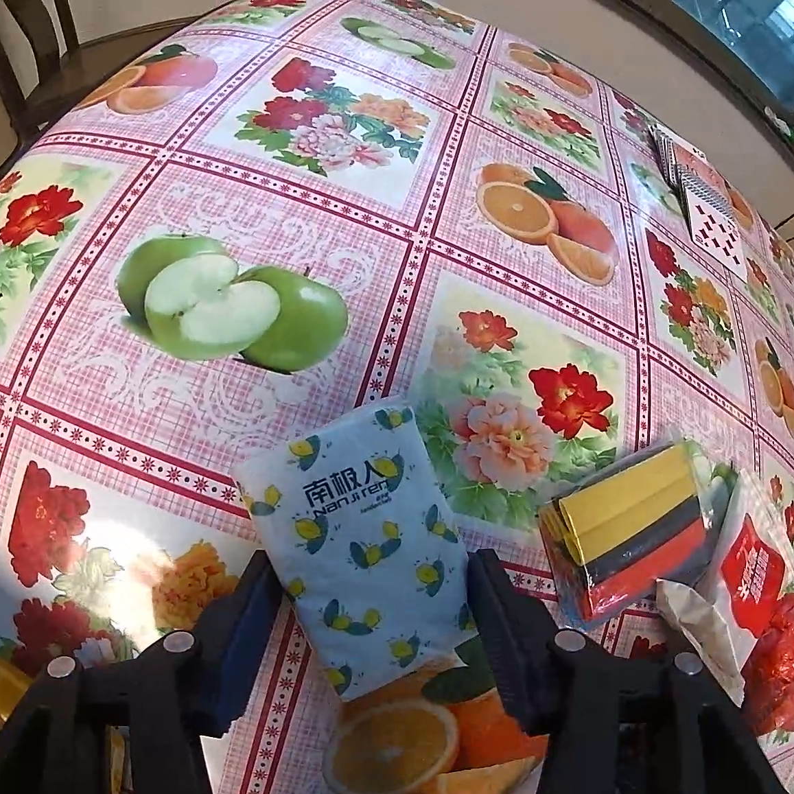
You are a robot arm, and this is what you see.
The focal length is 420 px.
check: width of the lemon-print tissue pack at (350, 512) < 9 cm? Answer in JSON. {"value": true}
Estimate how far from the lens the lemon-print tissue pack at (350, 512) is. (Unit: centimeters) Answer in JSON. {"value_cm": 10.6}
